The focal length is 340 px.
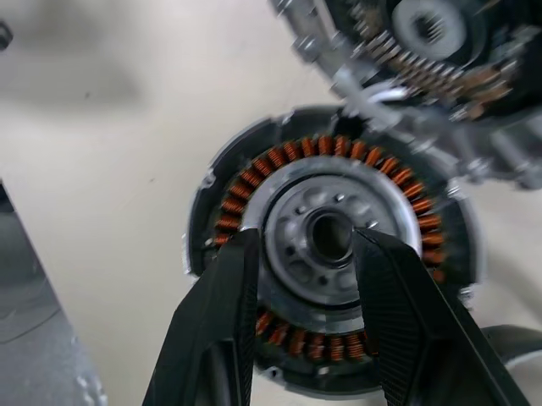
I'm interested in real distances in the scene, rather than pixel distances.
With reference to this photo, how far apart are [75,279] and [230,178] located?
0.248ft

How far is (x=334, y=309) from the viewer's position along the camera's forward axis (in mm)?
111

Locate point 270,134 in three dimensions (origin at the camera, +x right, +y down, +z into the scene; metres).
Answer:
(0.001, -0.026, 0.126)

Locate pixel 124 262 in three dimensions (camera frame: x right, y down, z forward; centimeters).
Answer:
(-5.8, 2.4, 13.6)

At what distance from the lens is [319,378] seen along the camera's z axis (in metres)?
0.105

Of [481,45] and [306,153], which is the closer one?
[481,45]

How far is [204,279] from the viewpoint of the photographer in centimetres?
7.0

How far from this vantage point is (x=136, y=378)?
0.125m

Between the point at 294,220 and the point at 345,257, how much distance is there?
2.2 centimetres

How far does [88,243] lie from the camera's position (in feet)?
0.450

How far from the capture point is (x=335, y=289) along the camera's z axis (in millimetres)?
112

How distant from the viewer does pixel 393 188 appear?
4.77 inches

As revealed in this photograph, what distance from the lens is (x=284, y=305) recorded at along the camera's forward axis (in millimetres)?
112

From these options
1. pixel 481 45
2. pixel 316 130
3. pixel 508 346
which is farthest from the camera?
pixel 316 130

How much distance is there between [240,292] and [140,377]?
87mm

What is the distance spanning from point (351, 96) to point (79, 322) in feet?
0.431

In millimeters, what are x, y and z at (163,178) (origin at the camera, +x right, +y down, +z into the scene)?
(-45, -10, 145)

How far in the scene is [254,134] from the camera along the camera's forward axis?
0.122m

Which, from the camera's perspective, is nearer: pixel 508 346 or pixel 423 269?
pixel 423 269

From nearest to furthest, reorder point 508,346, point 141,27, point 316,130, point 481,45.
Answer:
point 481,45 → point 508,346 → point 316,130 → point 141,27

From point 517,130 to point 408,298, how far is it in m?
0.046

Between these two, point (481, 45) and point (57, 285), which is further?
point (57, 285)

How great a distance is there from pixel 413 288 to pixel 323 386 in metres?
0.056
